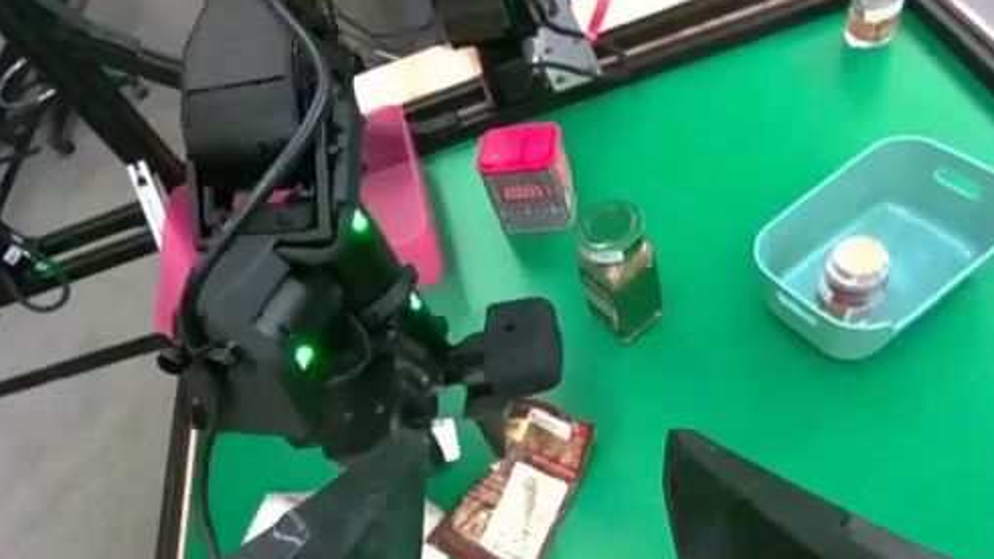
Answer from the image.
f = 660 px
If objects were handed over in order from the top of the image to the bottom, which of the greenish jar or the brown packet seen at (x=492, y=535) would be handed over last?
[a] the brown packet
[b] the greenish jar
a
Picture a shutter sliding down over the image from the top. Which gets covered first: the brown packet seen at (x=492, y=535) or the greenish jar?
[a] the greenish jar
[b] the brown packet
a
